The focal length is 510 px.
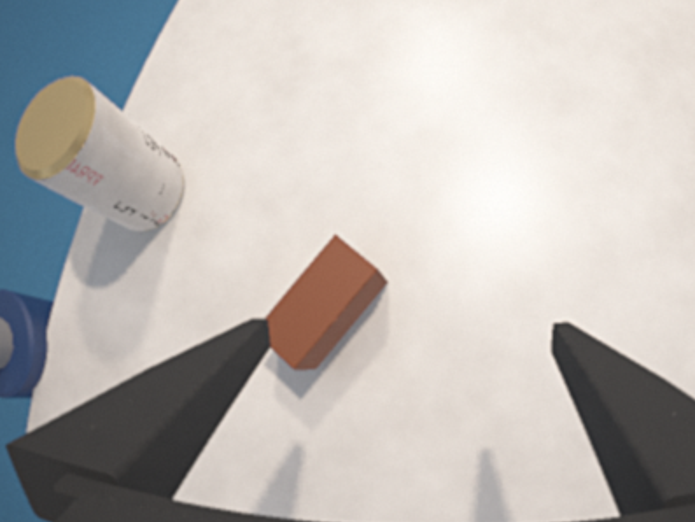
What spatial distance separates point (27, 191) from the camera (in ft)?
4.692

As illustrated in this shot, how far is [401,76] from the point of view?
35.6 cm

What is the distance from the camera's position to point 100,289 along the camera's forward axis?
371 millimetres

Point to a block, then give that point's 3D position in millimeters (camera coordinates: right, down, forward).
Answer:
[322, 305], at (-14, 25, 284)

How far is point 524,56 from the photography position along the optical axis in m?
0.341

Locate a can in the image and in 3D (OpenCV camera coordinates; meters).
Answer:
(97, 156), at (-0.147, -0.056, 0.271)

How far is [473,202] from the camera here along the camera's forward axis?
327 mm

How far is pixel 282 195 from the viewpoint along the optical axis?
35.5 centimetres

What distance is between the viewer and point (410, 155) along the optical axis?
0.342m

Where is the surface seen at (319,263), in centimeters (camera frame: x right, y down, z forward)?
(-1.6, 0.2, 28.9)

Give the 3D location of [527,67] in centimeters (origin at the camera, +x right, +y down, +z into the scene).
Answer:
(13.0, -14.2, 33.9)

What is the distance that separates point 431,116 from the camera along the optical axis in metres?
0.345
